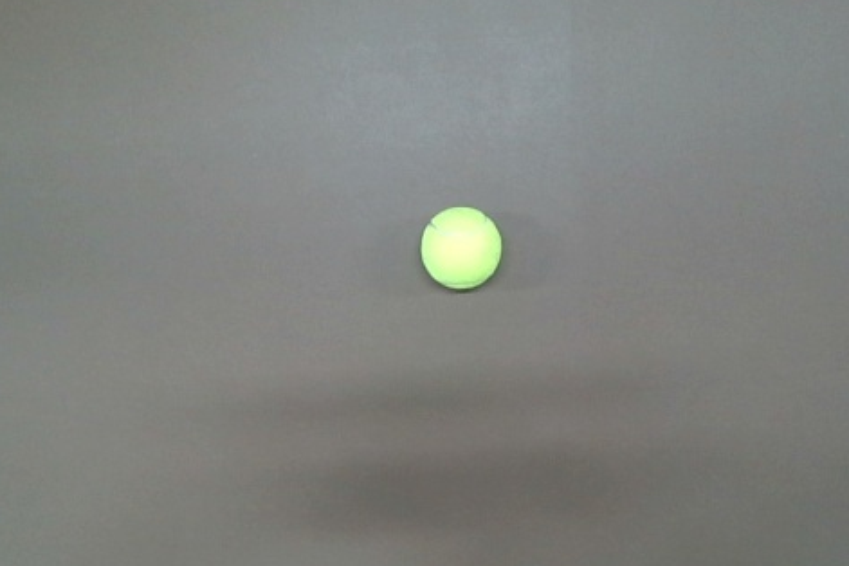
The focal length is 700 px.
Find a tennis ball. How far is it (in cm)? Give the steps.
Pixel: (462, 247)
Edges: (461, 208), (461, 291)
Size in the image = 291 - 208 = 83 px
Actual size ≈ 6.7 cm
Distance = focal length × actual size / size in the image = 700 × 6.7 / 83 = 56.5 cm
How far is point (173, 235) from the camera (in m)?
0.596
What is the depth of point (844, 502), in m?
0.609
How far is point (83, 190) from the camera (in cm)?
59.3
